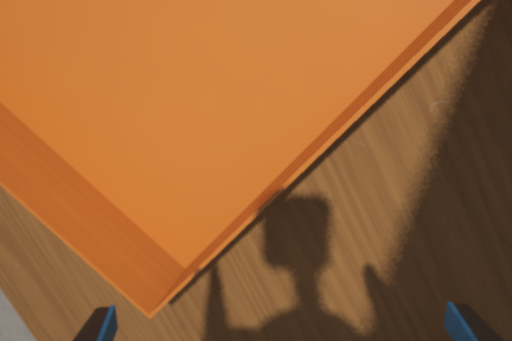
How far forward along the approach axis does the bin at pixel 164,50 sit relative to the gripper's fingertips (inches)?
The bin at pixel 164,50 is 7.0 inches ahead.

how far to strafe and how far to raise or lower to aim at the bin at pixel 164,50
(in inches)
2.0 inches to the left and 1.6 inches up to line up with the bin at pixel 164,50.

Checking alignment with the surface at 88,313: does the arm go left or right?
From what I can see, left.

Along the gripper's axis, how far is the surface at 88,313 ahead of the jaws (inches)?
Estimated 8.5 inches.

